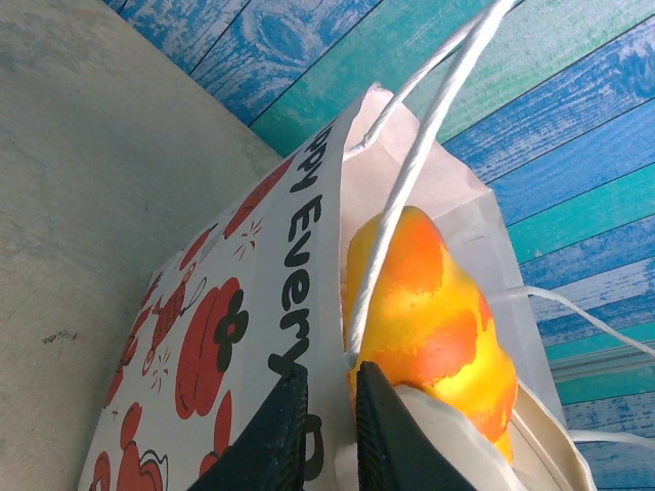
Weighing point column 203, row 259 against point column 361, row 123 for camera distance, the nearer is point column 361, row 123.
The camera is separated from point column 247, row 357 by 0.134 m.
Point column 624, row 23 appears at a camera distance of 0.405 m.
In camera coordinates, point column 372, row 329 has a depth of 0.115 m.
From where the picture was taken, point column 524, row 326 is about 0.209 m away.
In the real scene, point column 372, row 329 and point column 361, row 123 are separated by 0.099 m, point to point.
